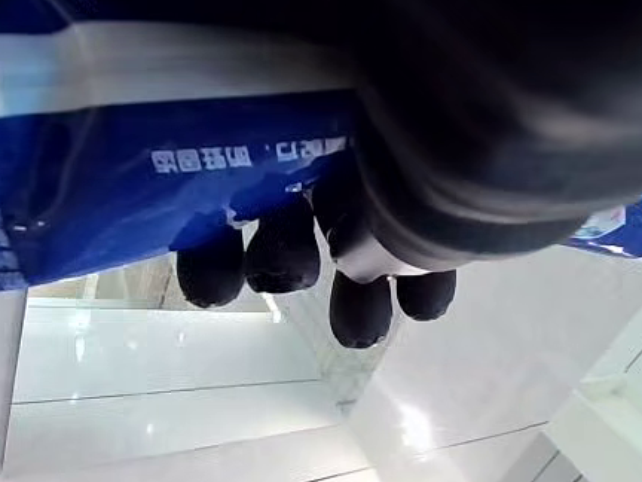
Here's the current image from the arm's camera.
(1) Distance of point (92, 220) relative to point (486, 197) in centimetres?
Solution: Best guess: 6.8 centimetres.
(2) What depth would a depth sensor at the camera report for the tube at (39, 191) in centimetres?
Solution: About 7.9 centimetres.
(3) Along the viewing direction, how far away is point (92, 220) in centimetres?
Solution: Maybe 8.3 centimetres.
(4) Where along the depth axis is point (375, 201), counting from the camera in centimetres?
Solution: Point (375, 201) sits about 7.9 centimetres away.
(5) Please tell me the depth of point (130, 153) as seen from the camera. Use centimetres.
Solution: Estimated at 8.2 centimetres.
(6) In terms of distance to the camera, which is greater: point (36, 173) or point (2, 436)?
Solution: Farther: point (2, 436)
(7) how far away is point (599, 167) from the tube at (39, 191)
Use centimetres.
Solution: Roughly 8.5 centimetres.
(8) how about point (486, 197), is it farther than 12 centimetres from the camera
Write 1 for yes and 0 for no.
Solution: 0
